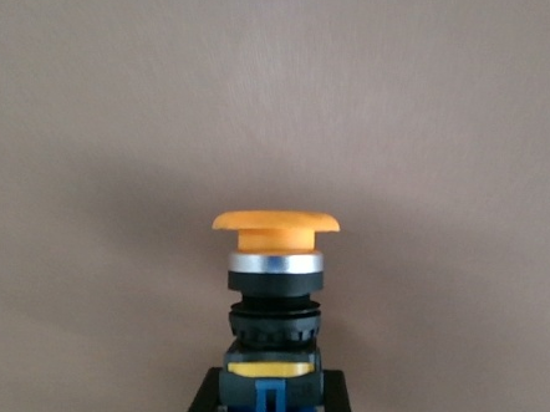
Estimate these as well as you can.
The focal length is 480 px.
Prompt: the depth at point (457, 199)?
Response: approximately 20.7 cm

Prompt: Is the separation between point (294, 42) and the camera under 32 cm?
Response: yep

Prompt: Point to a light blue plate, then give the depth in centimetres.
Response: not found

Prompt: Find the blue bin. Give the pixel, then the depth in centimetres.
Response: no blue bin in this image

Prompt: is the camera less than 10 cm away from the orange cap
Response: nope

